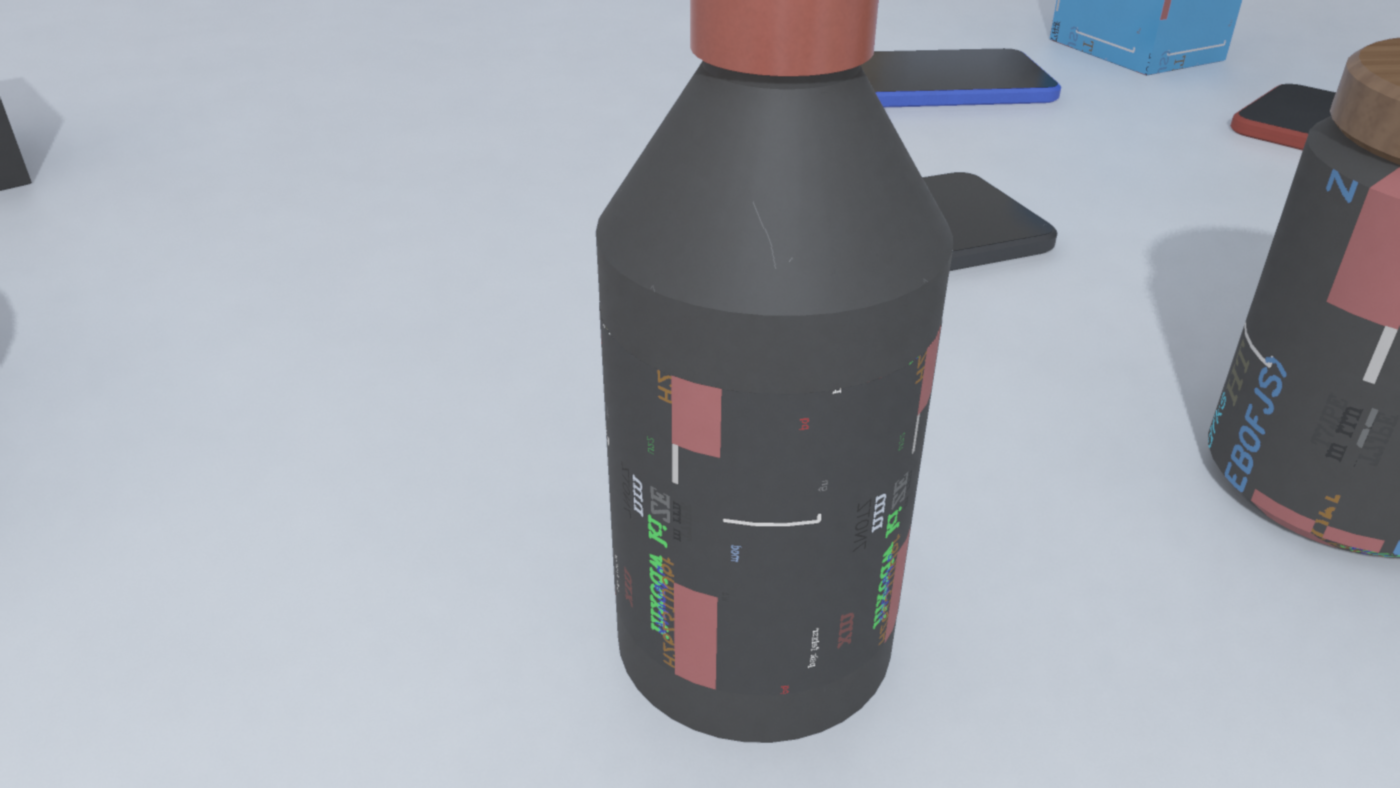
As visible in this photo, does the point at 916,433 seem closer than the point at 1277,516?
Yes

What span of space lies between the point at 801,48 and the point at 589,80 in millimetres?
446

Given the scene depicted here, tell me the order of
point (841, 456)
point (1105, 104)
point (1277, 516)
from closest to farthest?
point (841, 456)
point (1277, 516)
point (1105, 104)

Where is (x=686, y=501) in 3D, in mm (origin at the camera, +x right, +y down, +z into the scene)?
(-2, 19, 193)

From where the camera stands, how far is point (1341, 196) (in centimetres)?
24.0

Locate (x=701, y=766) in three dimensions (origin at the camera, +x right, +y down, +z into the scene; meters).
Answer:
(0.000, 0.076, 0.220)

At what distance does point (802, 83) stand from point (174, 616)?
0.194 m

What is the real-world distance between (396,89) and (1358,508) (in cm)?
48.4

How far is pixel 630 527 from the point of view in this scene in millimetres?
210

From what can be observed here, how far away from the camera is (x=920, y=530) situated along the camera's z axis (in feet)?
0.921

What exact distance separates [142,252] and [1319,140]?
39.2 centimetres

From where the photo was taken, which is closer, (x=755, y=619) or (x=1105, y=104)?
(x=755, y=619)

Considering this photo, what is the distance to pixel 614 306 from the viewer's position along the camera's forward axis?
185 mm

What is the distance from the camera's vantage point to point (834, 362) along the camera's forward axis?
0.173 m

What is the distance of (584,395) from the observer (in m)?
0.332

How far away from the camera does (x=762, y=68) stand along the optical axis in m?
0.163

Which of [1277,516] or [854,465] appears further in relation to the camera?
[1277,516]

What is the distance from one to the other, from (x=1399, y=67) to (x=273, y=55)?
22.27 inches

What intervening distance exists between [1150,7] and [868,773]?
1.661 feet

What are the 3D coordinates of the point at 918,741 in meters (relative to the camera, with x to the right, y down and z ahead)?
(0.046, 0.073, 0.225)

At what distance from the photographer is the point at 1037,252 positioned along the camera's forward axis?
41.0cm

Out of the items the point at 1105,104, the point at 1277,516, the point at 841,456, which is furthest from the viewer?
the point at 1105,104

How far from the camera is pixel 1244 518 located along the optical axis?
0.285 m
